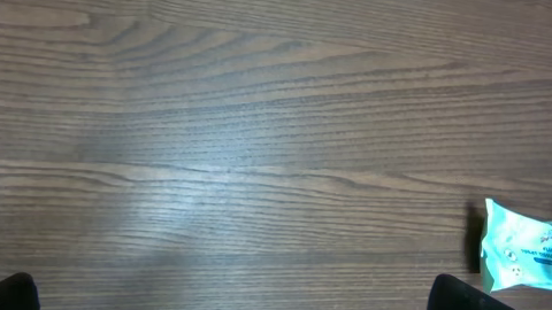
Operator: Tell me how far the end effector's fingertips are from the teal packet.
Robot: The gap from the gripper tips to the teal packet is around 40.3cm.
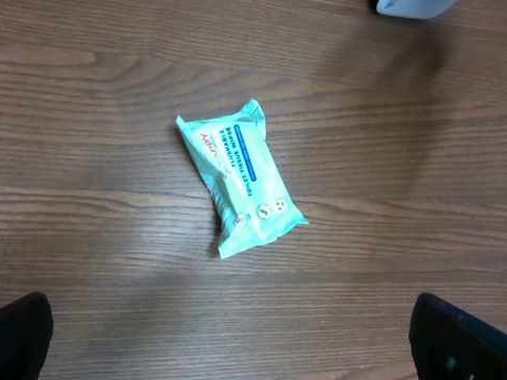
Operator: Tell me how far the end effector's fingertips are from the teal packet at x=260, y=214.
Robot: The gap from the gripper tips to the teal packet is around 19.4cm.
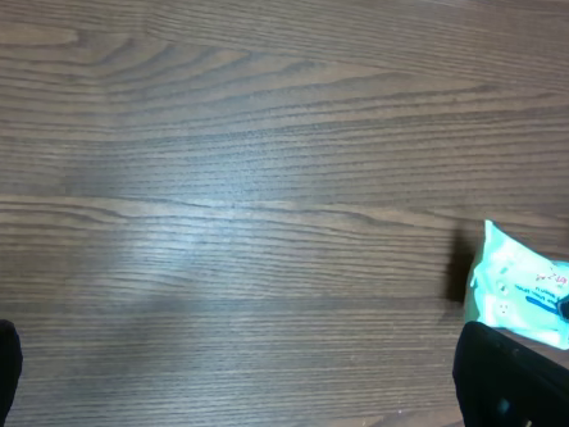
Operator: Tell me how far the end effector's fingertips are from the packet.
Robot: The gap from the gripper tips to the packet is around 34.2cm.
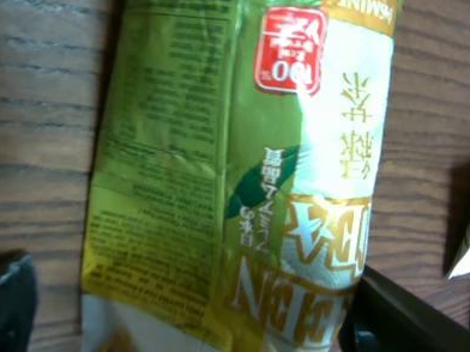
Operator: Tell me how far the end effector's fingertips are from the packet at x=240, y=141.
Robot: The gap from the gripper tips to the packet at x=240, y=141 is around 4.0cm.
